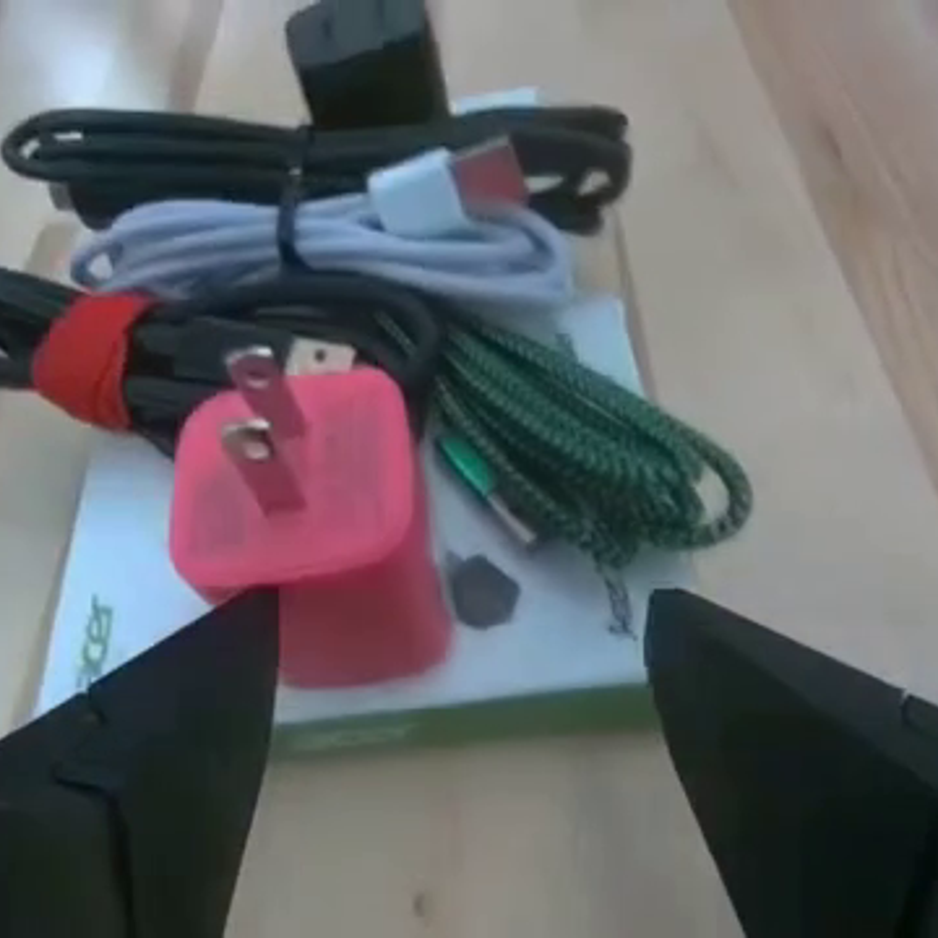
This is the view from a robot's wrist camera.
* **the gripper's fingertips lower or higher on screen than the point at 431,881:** higher
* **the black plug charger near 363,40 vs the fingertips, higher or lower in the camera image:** higher
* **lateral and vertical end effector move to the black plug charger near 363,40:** 0.6 inches to the left, then 3.1 inches up
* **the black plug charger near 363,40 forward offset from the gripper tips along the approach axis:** 4.4 inches
